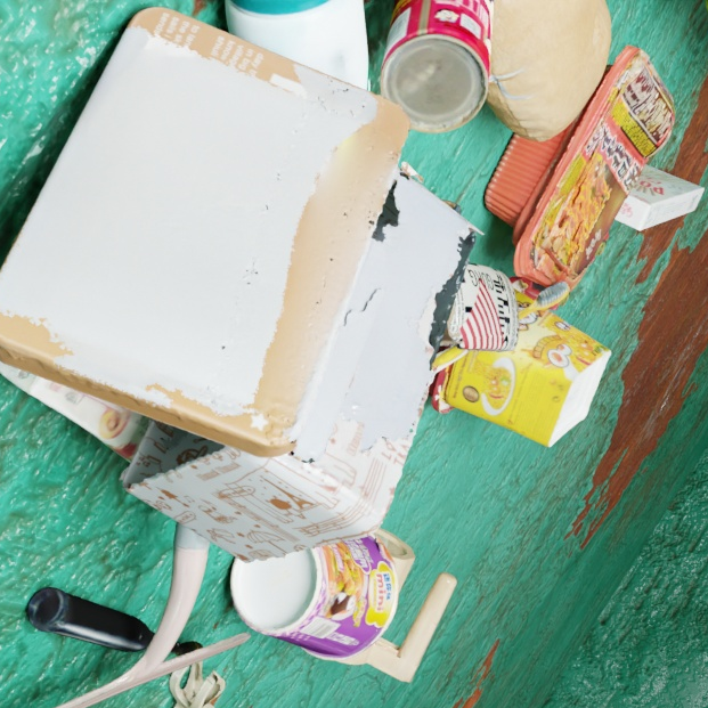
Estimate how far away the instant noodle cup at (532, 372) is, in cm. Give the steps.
Opposite edges: (434, 360), (588, 412)
Physical span: about 14.2 cm
Span in pixels = sqrt((588 - 434)^2 + (412 - 360)^2) = 163 px
Focal length: about 1050 px
Distance = focal length * physical span / span in pixels = 1050 * 14.2 / 163 = 91.5 cm
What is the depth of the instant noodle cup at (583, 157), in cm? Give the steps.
Opposite edges: (647, 55), (513, 271)
Physical span: about 20.7 cm
Span in pixels = sqrt((647 - 513)^2 + (271 - 55)^2) = 254 px
Distance = focal length * physical span / span in pixels = 1050 * 20.7 / 254 = 85.6 cm
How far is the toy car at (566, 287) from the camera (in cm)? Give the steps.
Opposite edges: (515, 280), (606, 233)
Physical span: about 9.6 cm
Span in pixels = sqrt((606 - 515)^2 + (280 - 233)^2) = 102 px
Distance = focal length * physical span / span in pixels = 1050 * 9.6 / 102 = 98.8 cm
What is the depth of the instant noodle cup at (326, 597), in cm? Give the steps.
Opposite edges: (229, 588), (400, 588)
Physical span: about 13.3 cm
Span in pixels = 400 - 229 = 171 px
Distance = focal length * physical span / span in pixels = 1050 * 13.3 / 171 = 81.7 cm
